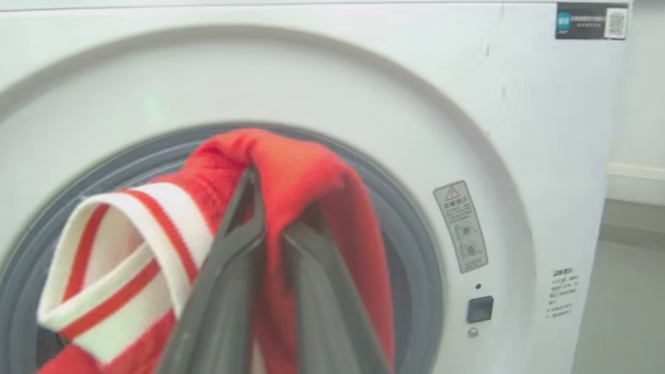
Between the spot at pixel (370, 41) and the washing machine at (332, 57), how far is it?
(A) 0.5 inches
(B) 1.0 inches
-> B
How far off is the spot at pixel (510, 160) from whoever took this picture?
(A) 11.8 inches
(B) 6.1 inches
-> A
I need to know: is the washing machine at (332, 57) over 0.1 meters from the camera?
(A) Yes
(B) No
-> A
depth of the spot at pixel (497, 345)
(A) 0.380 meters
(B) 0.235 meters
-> A
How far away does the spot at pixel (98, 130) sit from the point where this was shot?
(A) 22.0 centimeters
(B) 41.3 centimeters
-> A
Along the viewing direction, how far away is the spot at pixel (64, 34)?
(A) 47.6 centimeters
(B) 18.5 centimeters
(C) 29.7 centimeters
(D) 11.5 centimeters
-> B
